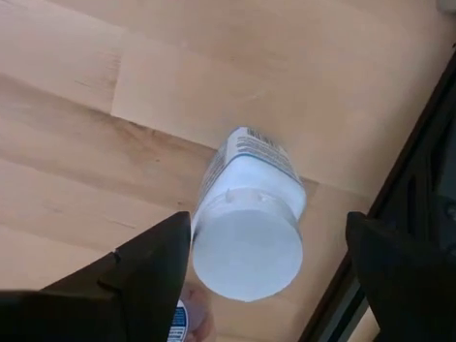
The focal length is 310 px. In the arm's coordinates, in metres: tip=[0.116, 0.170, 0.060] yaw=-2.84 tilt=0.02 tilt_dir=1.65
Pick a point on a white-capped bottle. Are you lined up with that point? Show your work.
White-capped bottle: at (247, 226)
Going straight down, the gripper lands at: (272, 224)
Gap right in the picture ≈ -0.009 m
Gap up in the picture ≈ 0.002 m
Picture right, in the arm's axes = (cos(yaw), sin(yaw)) = (cos(-2.84), sin(-2.84)) = (-0.955, -0.297)
Picture up, in the arm's axes = (-sin(yaw), cos(yaw)) = (0.297, -0.955)
Move = gap right × picture right + gap up × picture up = -0.009 × (-0.955, -0.297) + 0.002 × (0.297, -0.955) = (0.009, 0.001) m
Goal = tip + move = (0.116, 0.170) + (0.009, 0.001) = (0.125, 0.171) m
Distance to move = √(0.009² + 0.001²) = 0.009 m
Lined up (within 0.02 m)? 0.009 < 0.02, so yes
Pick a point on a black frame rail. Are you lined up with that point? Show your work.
Black frame rail: at (439, 196)
Going straight down, the gripper lands at: (272, 224)
Gap right in the picture ≈ 0.081 m
Gap up in the picture ≈ -0.008 m (measured parallel to the ground, though from here the point appears above the landing spot)
Picture right, in the arm's axes = (cos(yaw), sin(yaw)) = (cos(-2.84), sin(-2.84)) = (-0.955, -0.297)
Picture up, in the arm's axes = (-sin(yaw), cos(yaw)) = (0.297, -0.955)
Move = gap right × picture right + gap up × picture up = 0.081 × (-0.955, -0.297) + (-0.008) × (0.297, -0.955) = (-0.080, -0.016) m
Goal = tip + move = (0.116, 0.170) + (-0.080, -0.016) = (0.036, 0.154) m
Distance to move = √((-0.080)² + (-0.016)²) = 0.082 m
Lined up (within 0.02 m)? 0.082 ≥ 0.02, so no
